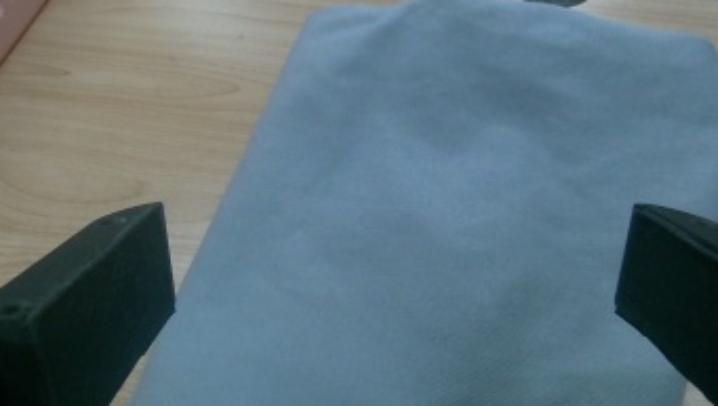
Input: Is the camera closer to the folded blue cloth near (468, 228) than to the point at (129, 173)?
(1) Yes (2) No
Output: (1) Yes
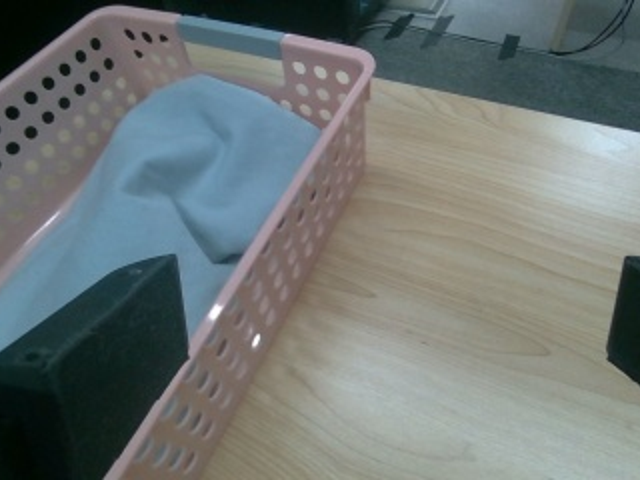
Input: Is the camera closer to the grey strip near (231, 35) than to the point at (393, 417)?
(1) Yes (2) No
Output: (2) No
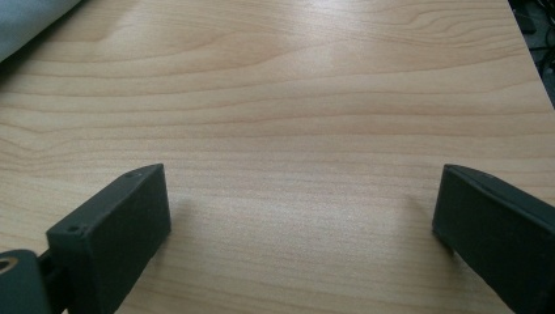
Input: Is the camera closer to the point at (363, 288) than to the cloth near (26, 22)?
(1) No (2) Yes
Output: (2) Yes
